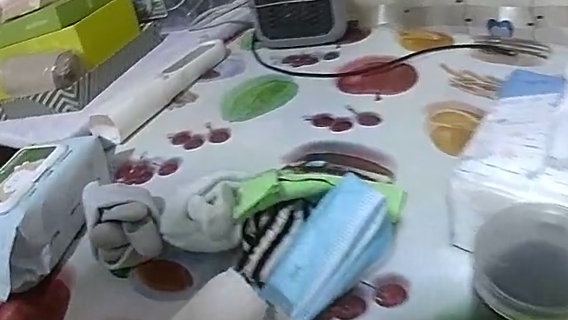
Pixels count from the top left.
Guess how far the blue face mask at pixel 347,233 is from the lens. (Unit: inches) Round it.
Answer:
10 inches.
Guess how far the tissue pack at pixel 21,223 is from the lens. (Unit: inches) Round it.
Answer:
11 inches.
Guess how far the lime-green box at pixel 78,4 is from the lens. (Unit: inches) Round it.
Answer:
23 inches.
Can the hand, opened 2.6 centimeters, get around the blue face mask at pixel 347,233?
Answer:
No.
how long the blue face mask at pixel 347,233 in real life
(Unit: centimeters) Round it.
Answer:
8 centimeters.
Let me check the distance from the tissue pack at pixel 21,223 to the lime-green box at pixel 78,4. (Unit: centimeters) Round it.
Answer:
47 centimeters.
